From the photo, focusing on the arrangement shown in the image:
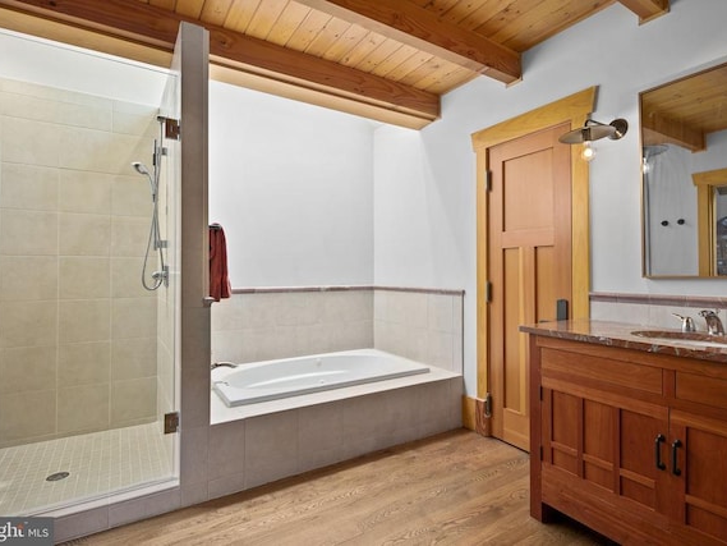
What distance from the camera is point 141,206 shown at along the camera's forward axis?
287cm

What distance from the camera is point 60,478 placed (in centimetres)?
208

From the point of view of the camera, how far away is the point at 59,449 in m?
2.48

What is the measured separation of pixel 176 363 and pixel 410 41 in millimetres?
2086

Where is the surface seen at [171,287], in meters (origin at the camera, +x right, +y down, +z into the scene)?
(-1.01, 0.07, 2.23)

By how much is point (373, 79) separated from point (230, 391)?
7.52 feet

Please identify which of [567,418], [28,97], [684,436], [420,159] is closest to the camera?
[684,436]

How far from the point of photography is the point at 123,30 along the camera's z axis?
214 centimetres

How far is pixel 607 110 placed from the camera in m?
2.16

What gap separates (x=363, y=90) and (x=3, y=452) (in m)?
3.13

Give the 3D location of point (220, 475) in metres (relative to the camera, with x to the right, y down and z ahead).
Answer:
(-0.72, 1.02, 2.12)

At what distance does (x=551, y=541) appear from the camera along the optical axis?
1.73 metres

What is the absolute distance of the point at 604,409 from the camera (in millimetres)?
1626

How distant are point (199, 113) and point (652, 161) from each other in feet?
7.24

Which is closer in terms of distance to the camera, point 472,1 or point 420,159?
point 472,1

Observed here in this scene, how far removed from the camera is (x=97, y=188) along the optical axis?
109 inches

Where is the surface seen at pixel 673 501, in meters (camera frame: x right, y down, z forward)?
(1.08, 0.80, 1.41)

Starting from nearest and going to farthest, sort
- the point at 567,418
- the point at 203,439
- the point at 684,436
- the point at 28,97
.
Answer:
the point at 684,436 < the point at 567,418 < the point at 203,439 < the point at 28,97

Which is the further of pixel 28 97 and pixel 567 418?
pixel 28 97

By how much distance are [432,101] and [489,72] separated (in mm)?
734

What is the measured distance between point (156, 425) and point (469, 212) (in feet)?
8.34

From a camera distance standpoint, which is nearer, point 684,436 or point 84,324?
point 684,436

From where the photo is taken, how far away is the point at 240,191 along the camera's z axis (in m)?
3.33
